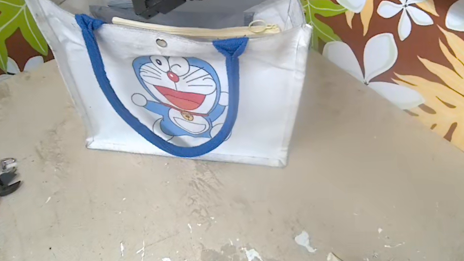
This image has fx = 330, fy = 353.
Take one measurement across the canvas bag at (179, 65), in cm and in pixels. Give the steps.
Physical size ≈ 30.8 cm
Edges: (45, 38), (301, 91)
Apparent size = √((301 − 45)² + (91 − 38)²) = 261 px
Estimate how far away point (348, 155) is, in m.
0.542
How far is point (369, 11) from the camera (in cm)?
60.1
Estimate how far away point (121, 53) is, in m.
0.370
